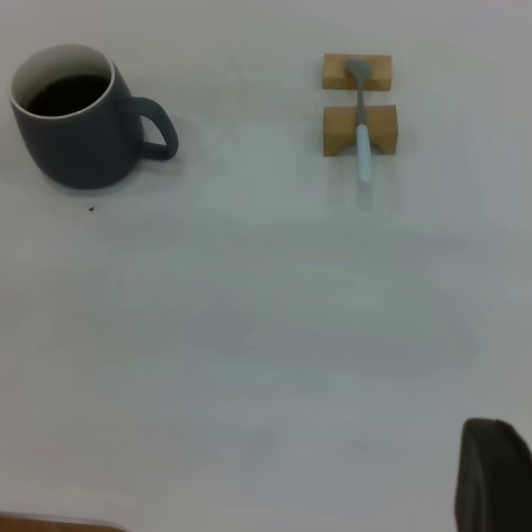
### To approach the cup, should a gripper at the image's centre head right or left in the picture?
left

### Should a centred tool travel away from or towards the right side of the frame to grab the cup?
away from

